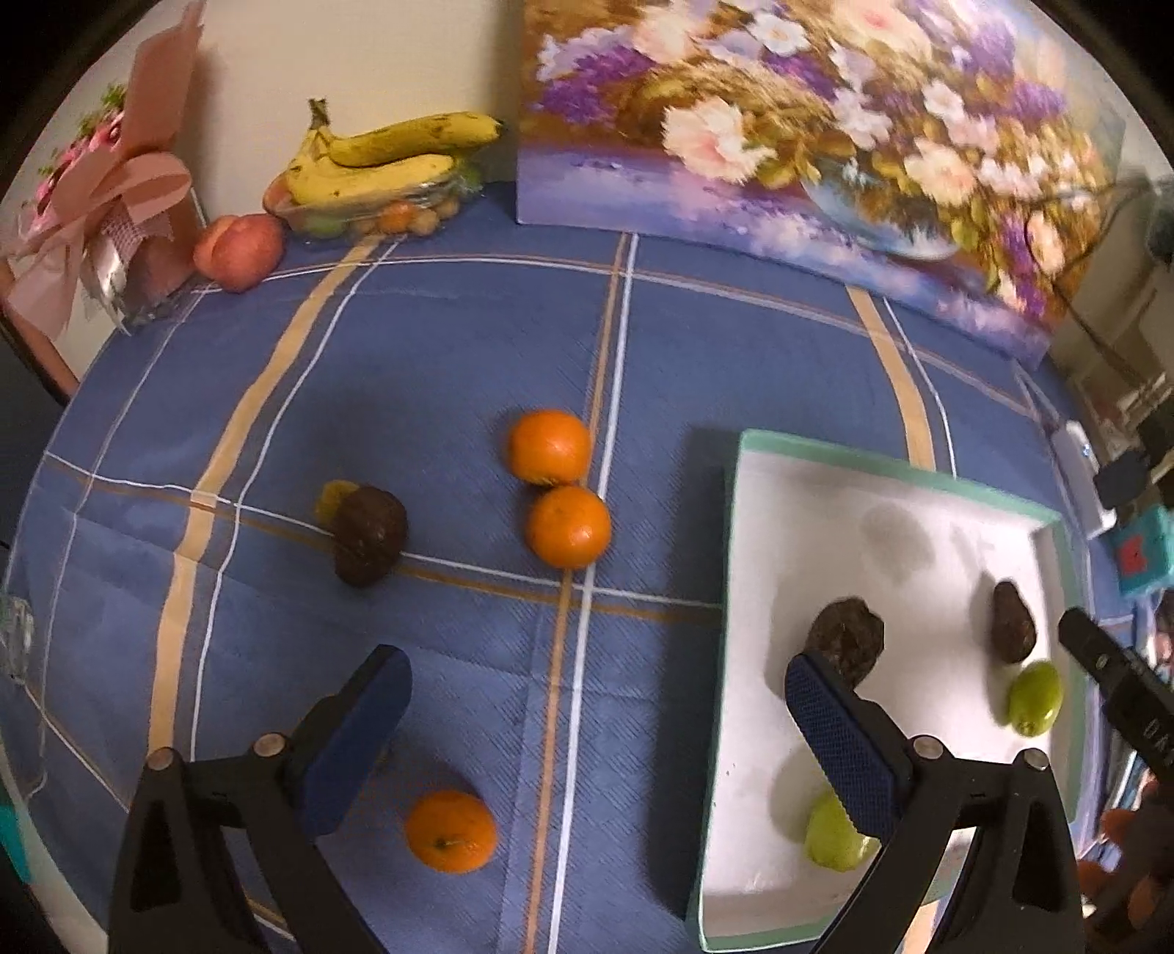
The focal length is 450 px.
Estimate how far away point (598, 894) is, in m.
0.139
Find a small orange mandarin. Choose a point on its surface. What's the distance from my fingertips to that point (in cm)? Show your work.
Where the fingertips would meet: pixel (592, 633), depth: about 13.1 cm
Small orange mandarin: pixel (569, 528), depth: about 18.0 cm
Ahead = object depth - fingertip depth = 18.0 - 13.1 = 4.9 cm
Right of the fingertips: about -1.0 cm
Down from the fingertips: about -3.0 cm
Distance = sqrt(ahead^2 + right^2 + down^2) = sqrt(4.9^2 + (-1.0)^2 + (-3.0)^2) = 5.8 cm
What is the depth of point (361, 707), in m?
0.078
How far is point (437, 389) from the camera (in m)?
0.237
